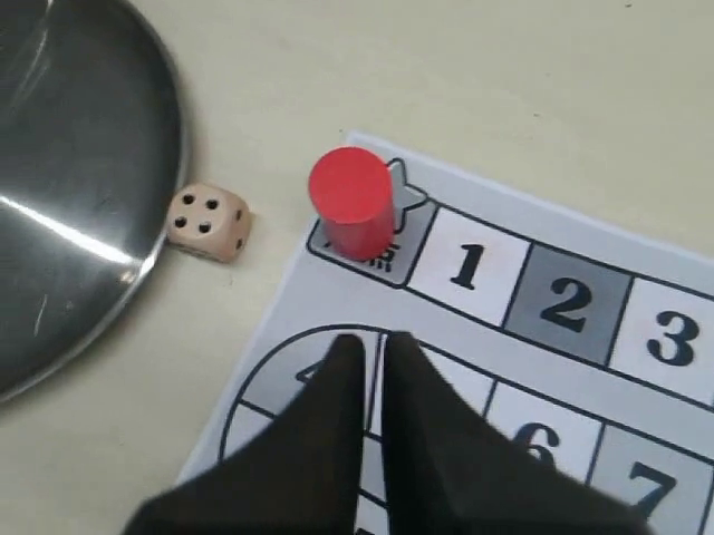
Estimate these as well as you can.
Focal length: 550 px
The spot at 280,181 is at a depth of 278 mm.
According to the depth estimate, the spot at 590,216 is 262 mm from the camera.
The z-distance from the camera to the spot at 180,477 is 239 mm.
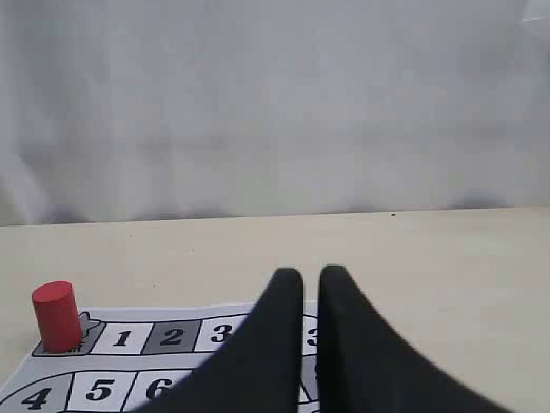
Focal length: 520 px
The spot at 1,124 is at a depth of 679 mm.
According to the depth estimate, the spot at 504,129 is 671 mm from the camera.
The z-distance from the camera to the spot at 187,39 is 627 mm.
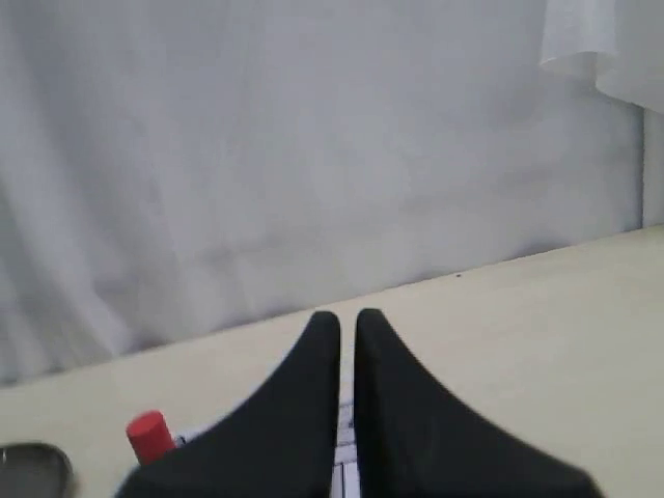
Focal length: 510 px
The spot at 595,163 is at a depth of 681 mm.
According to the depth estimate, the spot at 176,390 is 618 mm from the camera.
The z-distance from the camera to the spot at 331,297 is 732 mm.
